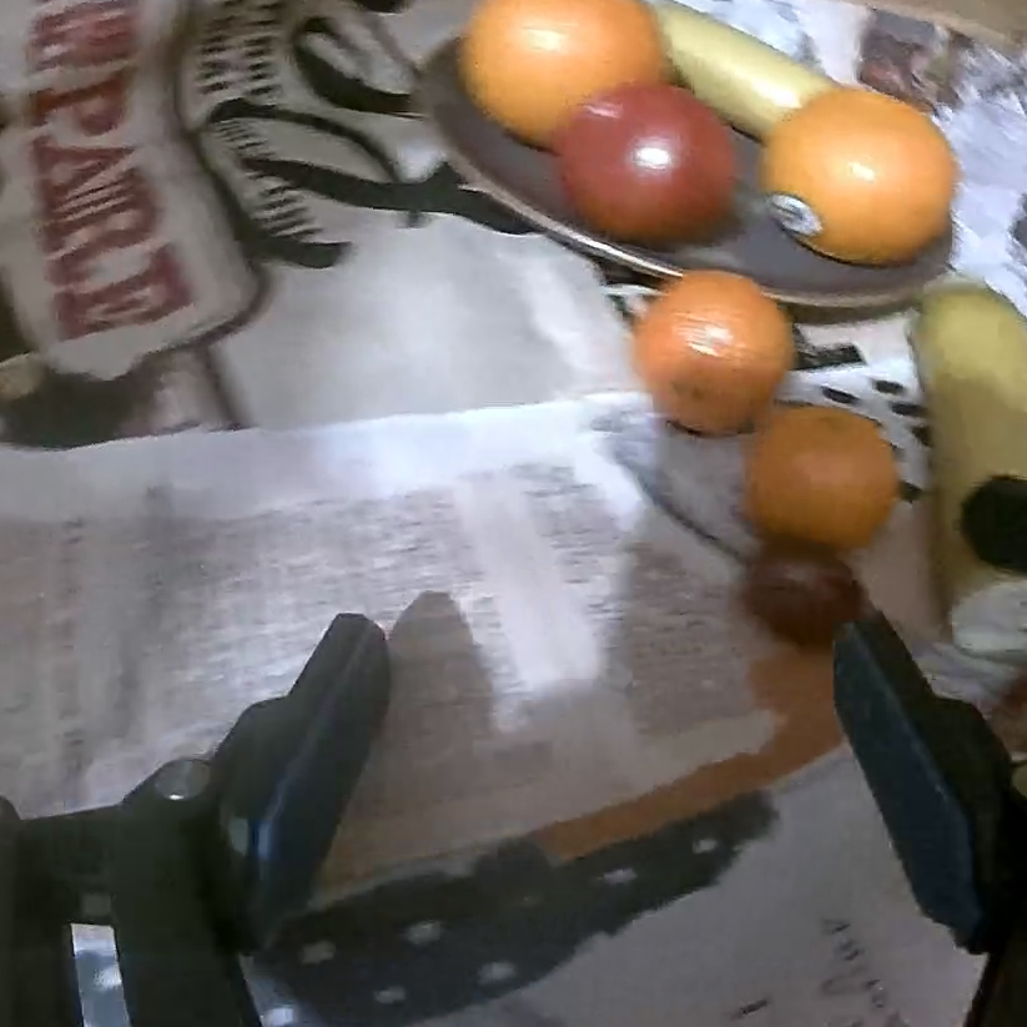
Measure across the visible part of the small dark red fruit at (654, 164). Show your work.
Actual size ~ 4.7 cm
Edge pixels: (559, 164), (734, 164)
Size in the image = 734 - 559 = 175 px
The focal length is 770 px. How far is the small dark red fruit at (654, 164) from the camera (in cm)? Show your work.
Depth = focal length * actual size / size in the image = 770 * 4.7 / 175 = 20.7 cm
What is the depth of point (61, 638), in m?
0.11
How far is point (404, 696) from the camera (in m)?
0.12
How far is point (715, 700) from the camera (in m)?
0.14
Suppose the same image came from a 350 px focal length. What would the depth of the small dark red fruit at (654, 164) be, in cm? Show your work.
Depth = focal length * actual size / size in the image = 350 * 4.7 / 175 = 9.4 cm
